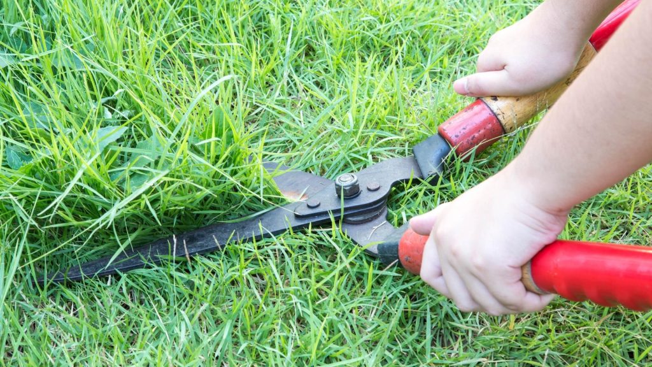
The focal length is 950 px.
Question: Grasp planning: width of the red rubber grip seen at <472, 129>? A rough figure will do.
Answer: 39 millimetres wide.

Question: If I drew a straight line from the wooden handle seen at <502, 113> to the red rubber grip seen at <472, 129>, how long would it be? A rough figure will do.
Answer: Somewhere around 29 millimetres.

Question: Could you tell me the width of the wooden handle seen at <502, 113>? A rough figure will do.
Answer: About 33 millimetres across.

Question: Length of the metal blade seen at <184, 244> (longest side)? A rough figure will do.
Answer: Probably 230 millimetres.

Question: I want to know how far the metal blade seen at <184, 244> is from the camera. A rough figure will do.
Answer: The camera is 788 millimetres from the metal blade seen at <184, 244>.

